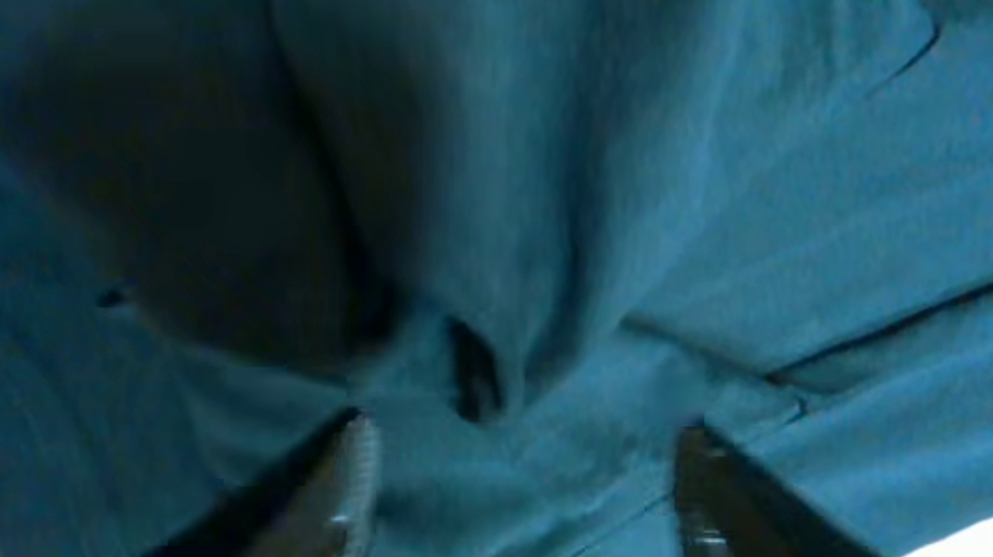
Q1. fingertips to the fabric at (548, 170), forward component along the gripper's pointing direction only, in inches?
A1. Looking down the gripper's axis, the fingertips are behind the fabric at (548, 170) by 2.8 inches.

